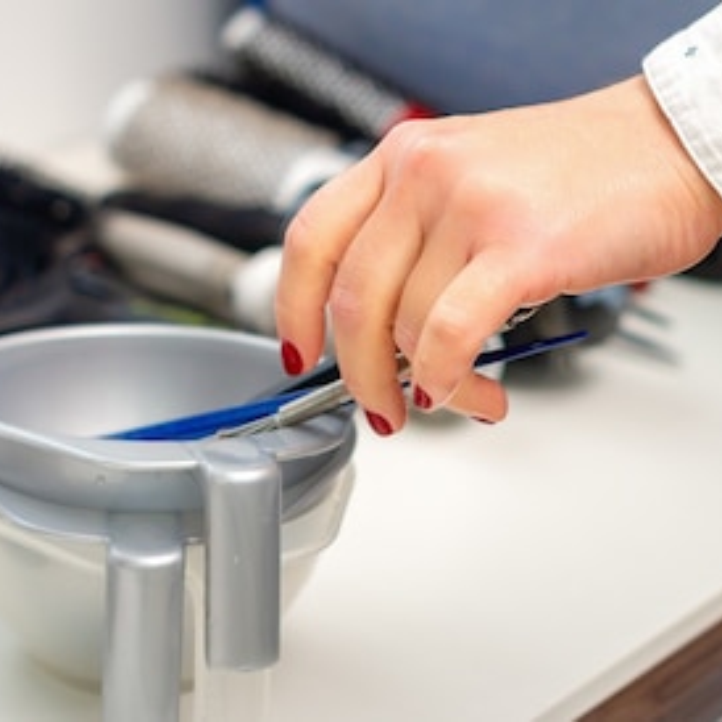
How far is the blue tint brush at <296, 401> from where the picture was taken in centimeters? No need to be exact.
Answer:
98 cm.
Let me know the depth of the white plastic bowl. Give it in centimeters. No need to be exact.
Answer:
98 cm.
